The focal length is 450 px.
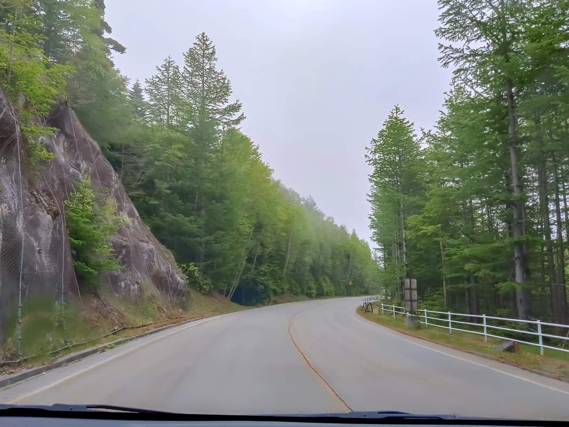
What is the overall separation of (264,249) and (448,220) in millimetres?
29092

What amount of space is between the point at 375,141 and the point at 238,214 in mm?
13744

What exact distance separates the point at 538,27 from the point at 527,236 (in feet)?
24.5

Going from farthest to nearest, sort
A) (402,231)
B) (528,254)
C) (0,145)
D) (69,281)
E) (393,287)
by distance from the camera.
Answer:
(393,287) > (402,231) > (528,254) > (69,281) > (0,145)

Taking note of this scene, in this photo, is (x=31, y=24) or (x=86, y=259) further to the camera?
(x=86, y=259)

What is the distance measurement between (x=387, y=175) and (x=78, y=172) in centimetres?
2065

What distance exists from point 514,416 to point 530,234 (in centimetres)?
1518

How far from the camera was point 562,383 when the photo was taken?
8557 millimetres

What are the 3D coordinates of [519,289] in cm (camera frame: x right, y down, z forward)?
(889, 286, 1709)

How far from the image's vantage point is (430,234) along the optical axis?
29052 millimetres

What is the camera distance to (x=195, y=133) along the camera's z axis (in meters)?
37.3

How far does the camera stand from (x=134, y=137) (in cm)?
3231

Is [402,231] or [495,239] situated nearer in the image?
[495,239]

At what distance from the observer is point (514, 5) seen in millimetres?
17544

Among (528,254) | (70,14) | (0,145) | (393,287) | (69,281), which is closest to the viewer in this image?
(0,145)

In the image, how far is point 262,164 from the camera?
165ft

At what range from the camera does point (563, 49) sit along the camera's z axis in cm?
1453

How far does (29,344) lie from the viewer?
34.5 ft

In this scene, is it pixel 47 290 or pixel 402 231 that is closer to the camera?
pixel 47 290

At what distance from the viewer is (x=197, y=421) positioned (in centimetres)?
428

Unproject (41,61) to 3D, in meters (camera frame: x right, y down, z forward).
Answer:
(-7.69, -4.80, 14.03)

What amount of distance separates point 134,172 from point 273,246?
26.4m

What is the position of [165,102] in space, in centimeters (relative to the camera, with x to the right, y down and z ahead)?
(-1161, -1074, 4327)
